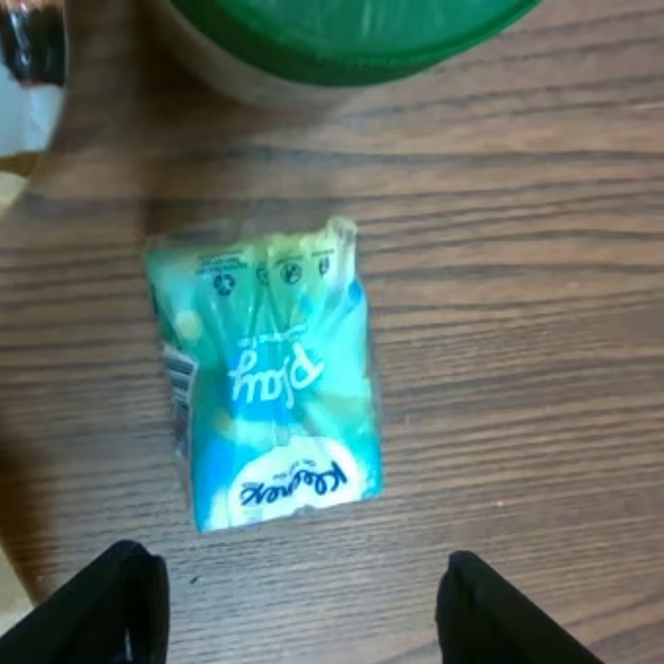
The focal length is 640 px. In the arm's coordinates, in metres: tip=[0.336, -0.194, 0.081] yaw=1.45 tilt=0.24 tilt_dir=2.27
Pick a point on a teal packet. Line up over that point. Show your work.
Teal packet: pixel (259, 294)
Going straight down, the gripper lands at: (255, 437)
Offset right in the picture ≈ 0.001 m
Offset up in the picture ≈ 0.032 m
Picture right, in the arm's axes = (cos(yaw), sin(yaw)) = (cos(1.45), sin(1.45)) = (0.121, 0.993)
Picture up, in the arm's axes = (-sin(yaw), cos(yaw)) = (-0.993, 0.121)
Move = offset right * picture right + offset up * picture up = 0.001 * (0.121, 0.993) + 0.032 * (-0.993, 0.121) = (-0.032, 0.005) m
Target = tip + move = (0.336, -0.194) + (-0.032, 0.005) = (0.304, -0.189) m
Length of the move = sqrt((-0.032)^2 + 0.005^2) = 0.032 m
Lined up before moving (within 0.02 m)? 0.032 >= 0.02, so no
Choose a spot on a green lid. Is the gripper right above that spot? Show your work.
Green lid: pixel (324, 42)
Going straight down, the gripper lands at: (255, 437)
Offset right in the picture ≈ 0.004 m
Offset up in the picture ≈ 0.074 m
Picture right, in the arm's axes = (cos(yaw), sin(yaw)) = (cos(1.45), sin(1.45)) = (0.121, 0.993)
Picture up, in the arm's axes = (-sin(yaw), cos(yaw)) = (-0.993, 0.121)
Move = offset right * picture right + offset up * picture up = 0.004 * (0.121, 0.993) + 0.074 * (-0.993, 0.121) = (-0.073, 0.013) m
Target = tip + move = (0.336, -0.194) + (-0.073, 0.013) = (0.263, -0.181) m
Length of the move = sqrt((-0.073)^2 + 0.013^2) = 0.074 m
Lined up (within 0.02 m)? 0.074 >= 0.02, so no
